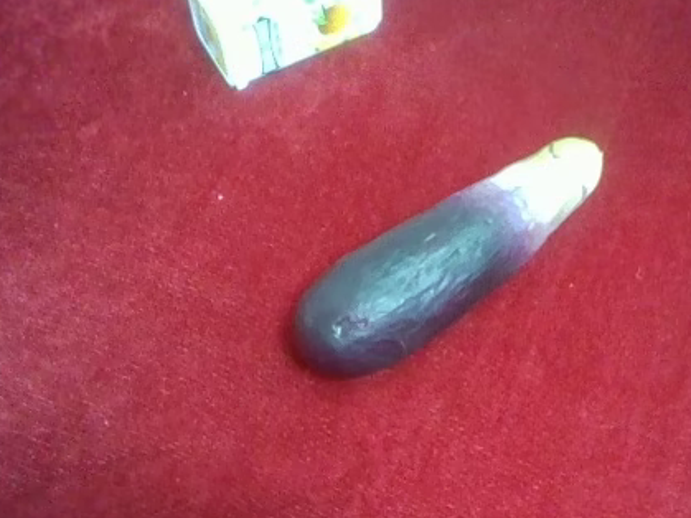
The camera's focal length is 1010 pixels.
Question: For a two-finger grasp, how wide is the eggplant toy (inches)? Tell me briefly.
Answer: Around 1.5 in across.

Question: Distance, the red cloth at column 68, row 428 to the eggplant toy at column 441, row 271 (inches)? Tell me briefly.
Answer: Somewhere around 5.9 in.

